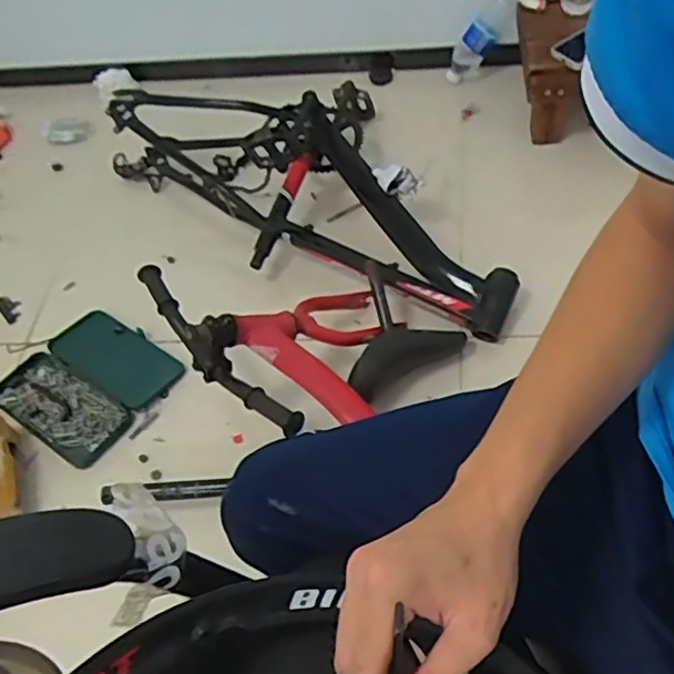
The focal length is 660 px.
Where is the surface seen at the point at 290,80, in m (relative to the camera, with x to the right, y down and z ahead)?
(-0.104, -0.631, 1.739)

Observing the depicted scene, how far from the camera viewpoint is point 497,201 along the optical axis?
1381mm

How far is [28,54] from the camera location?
1724mm

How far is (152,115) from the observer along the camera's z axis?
1366 millimetres

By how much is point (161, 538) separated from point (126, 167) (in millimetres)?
1265

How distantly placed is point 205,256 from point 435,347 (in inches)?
26.46

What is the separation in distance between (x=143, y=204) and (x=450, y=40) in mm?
760

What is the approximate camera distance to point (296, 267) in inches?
53.37

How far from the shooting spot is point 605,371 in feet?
1.224

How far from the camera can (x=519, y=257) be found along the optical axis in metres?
1.252

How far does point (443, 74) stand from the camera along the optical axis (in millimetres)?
1566

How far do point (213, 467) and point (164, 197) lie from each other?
26.39 inches

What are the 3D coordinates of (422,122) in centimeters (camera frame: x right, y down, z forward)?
(20.2, -48.5, 154.7)

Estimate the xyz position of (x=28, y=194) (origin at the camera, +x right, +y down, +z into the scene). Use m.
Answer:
(-0.663, -0.304, 1.587)

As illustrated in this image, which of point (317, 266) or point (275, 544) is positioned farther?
point (317, 266)

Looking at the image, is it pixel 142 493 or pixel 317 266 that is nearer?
pixel 142 493

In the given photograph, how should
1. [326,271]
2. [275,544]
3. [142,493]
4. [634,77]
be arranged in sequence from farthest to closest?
[326,271], [275,544], [142,493], [634,77]

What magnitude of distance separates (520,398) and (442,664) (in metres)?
0.154

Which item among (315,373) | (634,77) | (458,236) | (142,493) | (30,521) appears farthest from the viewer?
(458,236)

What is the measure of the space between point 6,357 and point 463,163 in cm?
99.5

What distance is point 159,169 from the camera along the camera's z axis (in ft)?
4.923

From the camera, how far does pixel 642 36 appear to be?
0.283m

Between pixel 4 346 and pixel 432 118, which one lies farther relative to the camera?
pixel 432 118
